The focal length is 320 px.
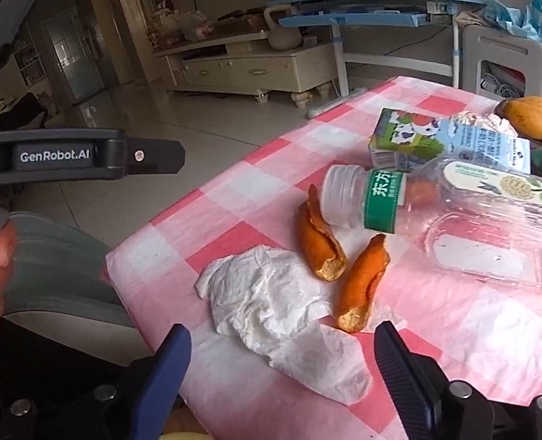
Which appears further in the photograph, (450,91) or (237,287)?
(450,91)

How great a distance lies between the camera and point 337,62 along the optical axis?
4.565 feet

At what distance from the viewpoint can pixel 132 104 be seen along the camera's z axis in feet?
8.964

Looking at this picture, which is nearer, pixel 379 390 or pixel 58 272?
pixel 379 390

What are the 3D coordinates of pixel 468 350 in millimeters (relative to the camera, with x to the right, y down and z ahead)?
(100, 64, 128)

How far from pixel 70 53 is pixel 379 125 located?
16.653 feet

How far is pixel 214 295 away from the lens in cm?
18.3

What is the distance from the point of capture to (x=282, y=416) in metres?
0.126

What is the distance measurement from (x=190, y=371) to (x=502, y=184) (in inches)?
7.76

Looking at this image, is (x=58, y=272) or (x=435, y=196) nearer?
(x=435, y=196)

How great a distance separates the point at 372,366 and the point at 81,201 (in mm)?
1622

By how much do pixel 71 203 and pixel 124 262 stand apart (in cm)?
152.0

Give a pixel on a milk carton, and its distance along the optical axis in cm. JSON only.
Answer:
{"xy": [448, 135], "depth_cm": 19.1}

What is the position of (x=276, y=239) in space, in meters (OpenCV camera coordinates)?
(0.004, 0.013, 0.219)

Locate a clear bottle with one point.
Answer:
[453,207]

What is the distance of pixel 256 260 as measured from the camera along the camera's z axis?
19.6cm

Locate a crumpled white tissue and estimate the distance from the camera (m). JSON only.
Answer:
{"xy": [273, 300], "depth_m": 0.169}

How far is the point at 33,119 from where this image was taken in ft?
6.285

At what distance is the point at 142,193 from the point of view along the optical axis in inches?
49.87

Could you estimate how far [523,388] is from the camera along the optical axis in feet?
0.331
